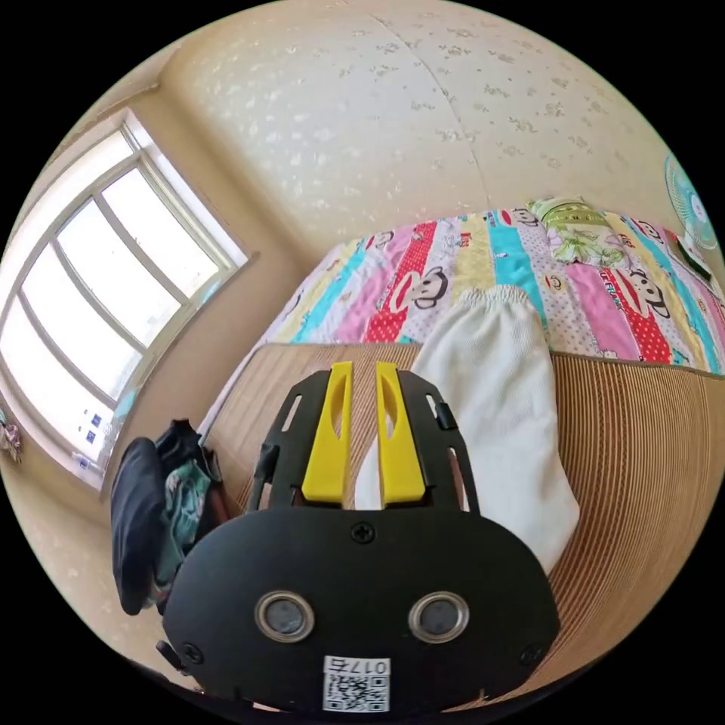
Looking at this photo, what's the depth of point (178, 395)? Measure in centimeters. Close to 99.7cm.
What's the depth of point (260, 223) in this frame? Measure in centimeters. Maybe 120.7cm.
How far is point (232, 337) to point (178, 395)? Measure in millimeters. It comes to 510mm.
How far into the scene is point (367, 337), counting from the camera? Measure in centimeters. Maybe 56.7cm.
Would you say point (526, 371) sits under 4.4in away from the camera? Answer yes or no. no
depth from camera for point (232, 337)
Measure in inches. That's 47.7in.
